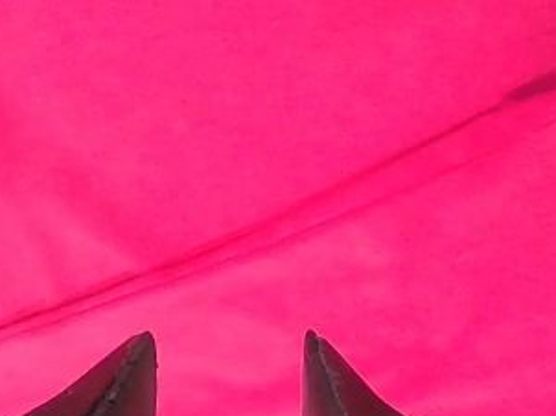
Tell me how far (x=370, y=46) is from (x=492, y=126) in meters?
0.04

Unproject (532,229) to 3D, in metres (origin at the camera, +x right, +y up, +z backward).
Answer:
(0.076, -0.007, -0.218)

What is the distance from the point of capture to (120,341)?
26.8 centimetres

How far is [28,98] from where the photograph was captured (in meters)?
0.24

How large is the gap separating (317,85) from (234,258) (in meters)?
0.07

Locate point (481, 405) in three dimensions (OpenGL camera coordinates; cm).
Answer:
(6.9, -6.8, -24.5)

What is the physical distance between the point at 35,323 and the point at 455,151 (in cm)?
16.9

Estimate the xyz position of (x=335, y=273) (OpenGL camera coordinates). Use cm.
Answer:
(1.9, -2.2, -23.7)

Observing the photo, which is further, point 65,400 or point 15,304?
point 15,304

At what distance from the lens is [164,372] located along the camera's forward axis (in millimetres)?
267

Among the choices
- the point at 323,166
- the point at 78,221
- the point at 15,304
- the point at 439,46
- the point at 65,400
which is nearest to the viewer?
the point at 65,400

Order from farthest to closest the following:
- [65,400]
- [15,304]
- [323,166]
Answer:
[15,304]
[323,166]
[65,400]

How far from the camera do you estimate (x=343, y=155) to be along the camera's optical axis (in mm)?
223

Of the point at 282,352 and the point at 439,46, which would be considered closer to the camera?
the point at 439,46

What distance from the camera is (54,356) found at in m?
0.28

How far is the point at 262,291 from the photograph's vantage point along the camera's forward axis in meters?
0.25

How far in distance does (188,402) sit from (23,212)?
0.306 feet

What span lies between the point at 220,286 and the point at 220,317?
12 millimetres

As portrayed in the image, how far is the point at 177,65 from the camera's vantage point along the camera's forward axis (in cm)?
22.2

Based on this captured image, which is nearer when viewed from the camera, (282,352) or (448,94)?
(448,94)

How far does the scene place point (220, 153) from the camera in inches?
9.08

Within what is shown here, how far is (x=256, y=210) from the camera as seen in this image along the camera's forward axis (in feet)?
0.77

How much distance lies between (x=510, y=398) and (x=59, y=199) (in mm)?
169
